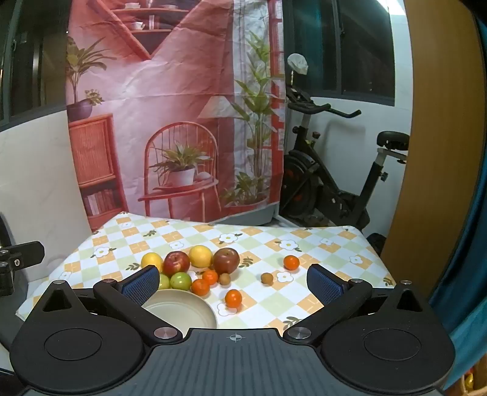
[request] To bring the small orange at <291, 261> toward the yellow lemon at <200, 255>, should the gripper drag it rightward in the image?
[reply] no
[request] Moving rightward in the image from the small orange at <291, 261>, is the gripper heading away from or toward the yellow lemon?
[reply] away from
